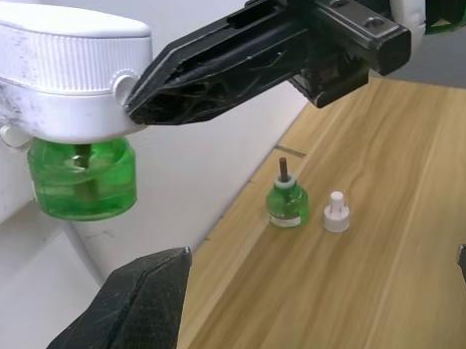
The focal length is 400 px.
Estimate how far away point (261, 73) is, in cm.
15.3
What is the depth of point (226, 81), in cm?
14.6
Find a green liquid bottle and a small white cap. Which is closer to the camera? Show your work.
Green liquid bottle: pixel (83, 180), depth ≈ 15.9 cm
Small white cap: pixel (335, 212), depth ≈ 41.0 cm
Compare the depths: 15.9 < 41.0
Answer: green liquid bottle
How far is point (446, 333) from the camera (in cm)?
32.5
